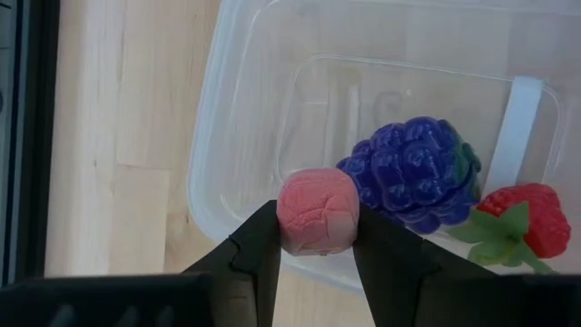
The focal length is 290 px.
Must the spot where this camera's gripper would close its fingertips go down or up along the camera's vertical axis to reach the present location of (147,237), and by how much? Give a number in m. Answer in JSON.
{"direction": "down", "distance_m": 0.029}

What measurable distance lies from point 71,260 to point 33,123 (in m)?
0.106

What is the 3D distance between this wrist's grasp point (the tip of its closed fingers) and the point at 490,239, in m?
0.072

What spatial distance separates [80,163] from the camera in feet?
0.709

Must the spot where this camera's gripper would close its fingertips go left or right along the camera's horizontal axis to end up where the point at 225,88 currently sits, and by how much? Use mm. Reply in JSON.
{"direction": "left", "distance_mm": 41}

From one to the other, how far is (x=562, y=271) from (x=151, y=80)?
253mm

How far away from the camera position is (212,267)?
60mm

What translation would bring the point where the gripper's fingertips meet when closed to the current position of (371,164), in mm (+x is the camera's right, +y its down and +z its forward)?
(21, -20, 7)

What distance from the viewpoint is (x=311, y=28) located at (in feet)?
0.534

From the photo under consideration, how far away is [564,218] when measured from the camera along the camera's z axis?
113 mm

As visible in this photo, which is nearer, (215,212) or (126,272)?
(215,212)

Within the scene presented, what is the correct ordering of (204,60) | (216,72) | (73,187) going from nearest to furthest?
(216,72) < (204,60) < (73,187)

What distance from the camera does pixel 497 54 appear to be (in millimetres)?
138

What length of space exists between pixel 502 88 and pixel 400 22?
59 mm

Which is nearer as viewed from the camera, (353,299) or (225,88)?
(225,88)

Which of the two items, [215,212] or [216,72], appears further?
[215,212]

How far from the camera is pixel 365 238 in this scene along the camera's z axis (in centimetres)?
8.9

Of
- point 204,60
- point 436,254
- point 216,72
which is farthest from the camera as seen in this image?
point 204,60

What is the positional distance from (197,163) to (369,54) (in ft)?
0.341

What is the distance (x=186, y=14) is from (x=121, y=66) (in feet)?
0.201

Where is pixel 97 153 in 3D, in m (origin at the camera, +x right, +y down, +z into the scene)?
(-0.142, -0.010, 0.211)

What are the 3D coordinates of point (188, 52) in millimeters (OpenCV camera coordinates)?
(-68, -75, 191)

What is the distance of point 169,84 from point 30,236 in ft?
0.522

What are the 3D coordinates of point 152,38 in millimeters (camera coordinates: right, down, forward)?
(-95, -87, 199)

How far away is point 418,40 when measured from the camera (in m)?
0.147

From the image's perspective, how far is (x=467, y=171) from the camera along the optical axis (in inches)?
4.27

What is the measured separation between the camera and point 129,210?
20.4 cm
